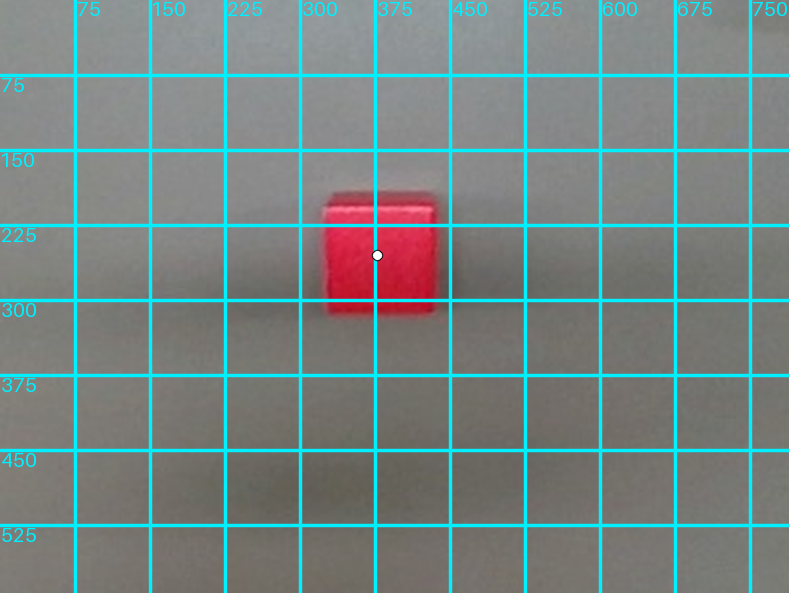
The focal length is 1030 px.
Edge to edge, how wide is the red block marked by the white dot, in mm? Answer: 52
